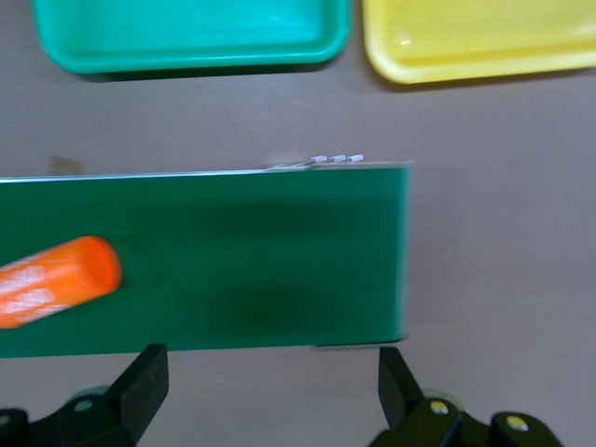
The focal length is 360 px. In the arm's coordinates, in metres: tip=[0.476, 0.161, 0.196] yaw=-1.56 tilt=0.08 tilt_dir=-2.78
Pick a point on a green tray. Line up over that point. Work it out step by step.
Green tray: at (247, 258)
Where the gripper would land: (281, 268)
Offset right in the image ≈ -0.027 m
Offset up in the image ≈ 0.009 m
Image right, in the arm's axes = (cos(yaw), sin(yaw)) = (cos(-1.56), sin(-1.56)) = (0.011, -1.000)
Image up, in the arm's axes = (-sin(yaw), cos(yaw)) = (1.000, 0.011)
Move = offset right * image right + offset up * image up = -0.027 * (0.011, -1.000) + 0.009 * (1.000, 0.011) = (0.009, 0.027) m
Goal = tip + move = (0.476, 0.161) + (0.009, 0.027) = (0.485, 0.188) m
Distance to move = sqrt(0.009^2 + 0.027^2) = 0.028 m
Lined up before moving (within 0.02 m)? 0.028 >= 0.02, so no
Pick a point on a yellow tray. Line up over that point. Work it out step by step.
Yellow tray: at (429, 41)
Where the gripper would land: (281, 268)
Offset right in the image ≈ 0.137 m
Offset up in the image ≈ 0.191 m
Image right, in the arm's axes = (cos(yaw), sin(yaw)) = (cos(-1.56), sin(-1.56)) = (0.011, -1.000)
Image up, in the arm's axes = (-sin(yaw), cos(yaw)) = (1.000, 0.011)
Move = offset right * image right + offset up * image up = 0.137 * (0.011, -1.000) + 0.191 * (1.000, 0.011) = (0.193, -0.135) m
Goal = tip + move = (0.476, 0.161) + (0.193, -0.135) = (0.669, 0.026) m
Distance to move = sqrt(0.193^2 + (-0.135)^2) = 0.236 m
Lined up before moving (within 0.02 m)? 0.236 >= 0.02, so no
